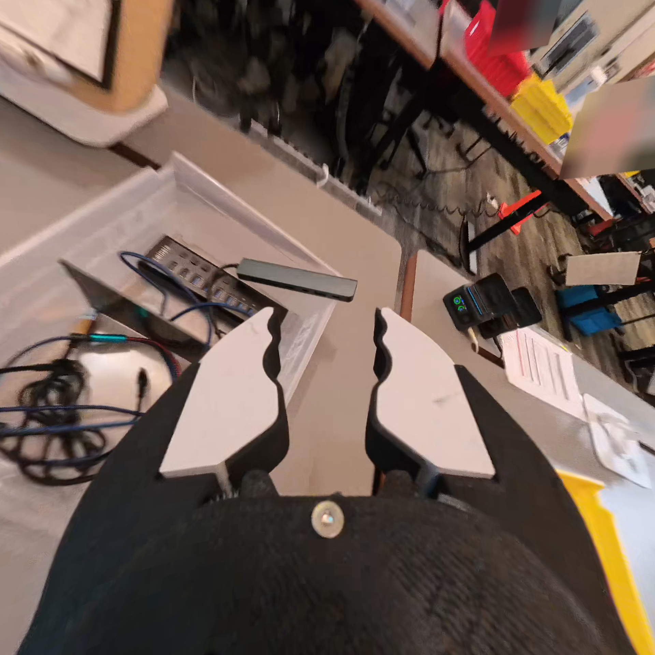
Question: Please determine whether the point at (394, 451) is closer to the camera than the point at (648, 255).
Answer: Yes.

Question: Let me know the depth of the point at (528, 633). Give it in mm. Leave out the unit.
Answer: 38

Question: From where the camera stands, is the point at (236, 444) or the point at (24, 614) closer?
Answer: point at (236, 444)

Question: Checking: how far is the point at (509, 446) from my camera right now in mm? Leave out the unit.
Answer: 67

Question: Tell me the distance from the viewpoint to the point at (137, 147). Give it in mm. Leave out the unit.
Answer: 364

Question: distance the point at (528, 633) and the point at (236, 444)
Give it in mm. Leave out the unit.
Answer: 59

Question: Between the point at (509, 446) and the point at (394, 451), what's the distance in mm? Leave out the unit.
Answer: 28

